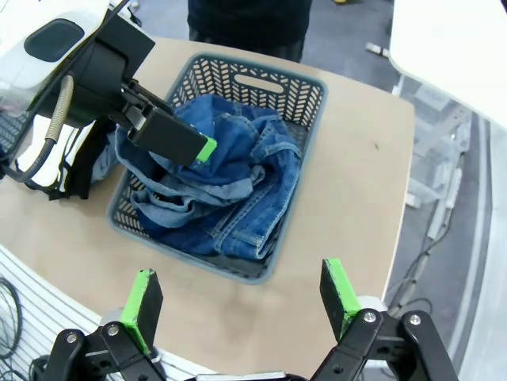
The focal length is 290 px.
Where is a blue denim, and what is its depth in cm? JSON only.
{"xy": [220, 205], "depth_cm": 41.2}
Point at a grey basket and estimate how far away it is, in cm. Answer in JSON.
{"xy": [298, 97], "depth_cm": 44.1}
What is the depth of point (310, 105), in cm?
44.8
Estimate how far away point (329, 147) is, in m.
0.499
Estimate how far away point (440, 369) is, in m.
0.064
